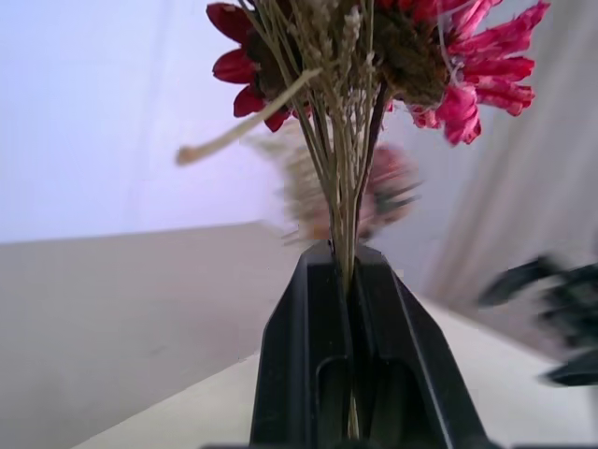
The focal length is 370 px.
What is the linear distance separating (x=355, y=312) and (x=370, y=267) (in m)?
0.011

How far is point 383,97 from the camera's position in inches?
3.67

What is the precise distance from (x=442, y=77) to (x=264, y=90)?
1.85 inches

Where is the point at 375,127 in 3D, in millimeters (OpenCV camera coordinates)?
(18, -24, 89)

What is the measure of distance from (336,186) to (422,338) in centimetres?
3.8

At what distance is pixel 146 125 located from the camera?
672 millimetres

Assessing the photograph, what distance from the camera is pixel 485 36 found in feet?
0.321

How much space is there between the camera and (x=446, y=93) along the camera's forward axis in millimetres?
99

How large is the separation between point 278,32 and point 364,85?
24mm

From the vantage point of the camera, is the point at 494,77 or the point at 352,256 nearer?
the point at 352,256

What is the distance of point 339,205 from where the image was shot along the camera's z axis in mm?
84

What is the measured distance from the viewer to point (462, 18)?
9.2cm

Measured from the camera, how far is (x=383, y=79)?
0.094 meters

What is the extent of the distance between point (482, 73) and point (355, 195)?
55 millimetres

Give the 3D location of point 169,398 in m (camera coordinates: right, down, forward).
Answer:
(-0.121, 0.161, 0.340)

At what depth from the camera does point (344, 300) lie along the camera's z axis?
6.9 cm

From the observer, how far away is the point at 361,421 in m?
0.071

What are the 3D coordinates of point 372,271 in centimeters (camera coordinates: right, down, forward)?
(1.5, 0.9, 7.5)
